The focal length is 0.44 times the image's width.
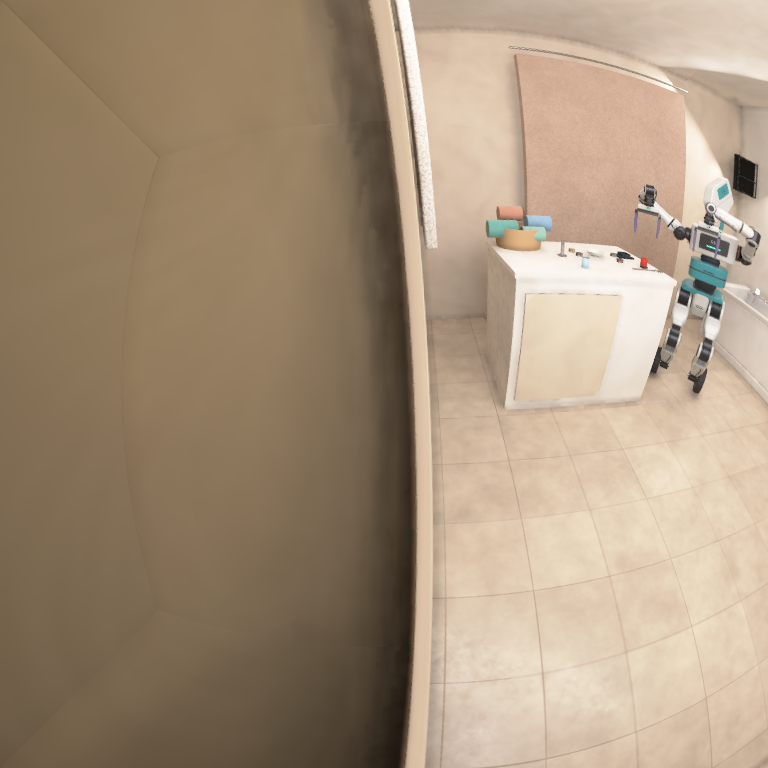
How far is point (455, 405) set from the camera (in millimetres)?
2016

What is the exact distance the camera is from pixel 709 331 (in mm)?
1420

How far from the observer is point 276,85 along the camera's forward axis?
4.42 inches

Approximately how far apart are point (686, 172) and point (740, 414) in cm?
224.4

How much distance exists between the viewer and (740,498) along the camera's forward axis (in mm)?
1006

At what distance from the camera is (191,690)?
51 millimetres

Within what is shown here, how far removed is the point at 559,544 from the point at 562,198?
93.02 inches

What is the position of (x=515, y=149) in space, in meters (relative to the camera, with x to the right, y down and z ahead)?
(1.035, -1.846, 2.040)

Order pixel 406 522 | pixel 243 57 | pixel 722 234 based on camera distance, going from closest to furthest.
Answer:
pixel 243 57
pixel 406 522
pixel 722 234

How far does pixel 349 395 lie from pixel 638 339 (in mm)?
1998

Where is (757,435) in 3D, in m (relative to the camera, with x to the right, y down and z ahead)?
(2.621, 0.361, 1.257)

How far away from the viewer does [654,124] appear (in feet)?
4.801

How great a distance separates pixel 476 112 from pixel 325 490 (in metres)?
2.844

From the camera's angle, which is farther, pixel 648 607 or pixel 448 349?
pixel 448 349

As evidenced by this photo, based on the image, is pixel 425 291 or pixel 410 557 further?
pixel 425 291

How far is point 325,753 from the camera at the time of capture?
0.111 metres

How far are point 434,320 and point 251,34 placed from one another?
9.849ft

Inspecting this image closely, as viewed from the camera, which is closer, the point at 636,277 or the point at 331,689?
the point at 331,689

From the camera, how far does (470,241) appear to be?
8.380 ft

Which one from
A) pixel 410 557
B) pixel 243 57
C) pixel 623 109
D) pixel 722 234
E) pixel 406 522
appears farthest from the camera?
pixel 623 109

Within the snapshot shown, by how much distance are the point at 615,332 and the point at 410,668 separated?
184.0 cm

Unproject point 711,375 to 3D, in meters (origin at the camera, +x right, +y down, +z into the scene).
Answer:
(2.734, -0.071, 1.836)

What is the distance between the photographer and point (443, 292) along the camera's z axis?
2.852m
